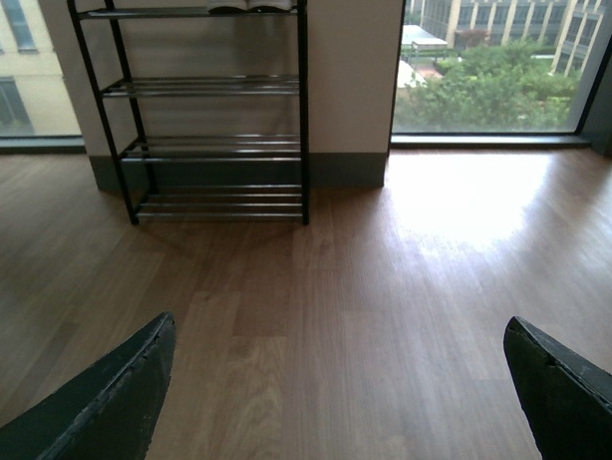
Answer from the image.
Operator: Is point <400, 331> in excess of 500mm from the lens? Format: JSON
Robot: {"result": true}
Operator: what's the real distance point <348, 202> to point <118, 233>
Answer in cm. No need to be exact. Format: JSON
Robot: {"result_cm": 65}
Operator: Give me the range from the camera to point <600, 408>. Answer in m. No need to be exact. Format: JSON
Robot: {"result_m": 0.07}
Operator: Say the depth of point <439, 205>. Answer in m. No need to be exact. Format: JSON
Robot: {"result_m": 1.16}
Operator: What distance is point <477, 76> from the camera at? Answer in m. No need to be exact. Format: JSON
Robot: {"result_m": 1.47}
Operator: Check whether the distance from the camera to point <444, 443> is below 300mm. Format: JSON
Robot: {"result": false}
